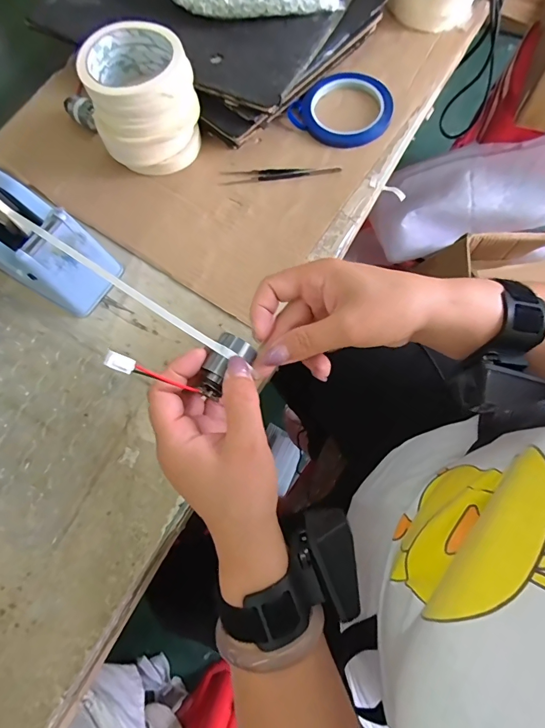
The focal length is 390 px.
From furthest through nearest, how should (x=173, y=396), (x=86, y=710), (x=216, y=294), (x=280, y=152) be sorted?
(x=86, y=710) → (x=280, y=152) → (x=216, y=294) → (x=173, y=396)

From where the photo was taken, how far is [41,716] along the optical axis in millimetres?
301

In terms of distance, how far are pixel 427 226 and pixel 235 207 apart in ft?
2.202

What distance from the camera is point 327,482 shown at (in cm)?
57.5

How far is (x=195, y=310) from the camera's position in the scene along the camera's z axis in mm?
399

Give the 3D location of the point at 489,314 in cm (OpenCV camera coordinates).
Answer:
(14.8, -3.4, 26.6)

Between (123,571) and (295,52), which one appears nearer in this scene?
(123,571)

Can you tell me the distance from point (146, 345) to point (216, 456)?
198mm

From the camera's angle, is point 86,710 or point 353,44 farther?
point 86,710

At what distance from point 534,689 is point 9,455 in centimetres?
40.2

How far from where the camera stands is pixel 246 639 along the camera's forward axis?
23.2 centimetres

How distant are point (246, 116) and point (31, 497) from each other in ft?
1.417

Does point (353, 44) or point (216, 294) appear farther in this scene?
point (353, 44)

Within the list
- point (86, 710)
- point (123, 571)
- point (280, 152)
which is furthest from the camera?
point (86, 710)

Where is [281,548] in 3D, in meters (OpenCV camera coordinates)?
(0.006, 0.114, 0.242)

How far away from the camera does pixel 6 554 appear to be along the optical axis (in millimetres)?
339

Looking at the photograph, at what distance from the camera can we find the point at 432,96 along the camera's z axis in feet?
1.504

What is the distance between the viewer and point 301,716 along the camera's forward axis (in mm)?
229

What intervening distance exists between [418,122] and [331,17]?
148 mm

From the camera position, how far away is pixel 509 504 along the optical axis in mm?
219

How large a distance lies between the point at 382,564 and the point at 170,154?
0.454 metres

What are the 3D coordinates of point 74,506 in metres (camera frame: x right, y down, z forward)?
(-0.175, 0.126, 0.345)

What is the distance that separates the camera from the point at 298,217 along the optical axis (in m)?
0.418
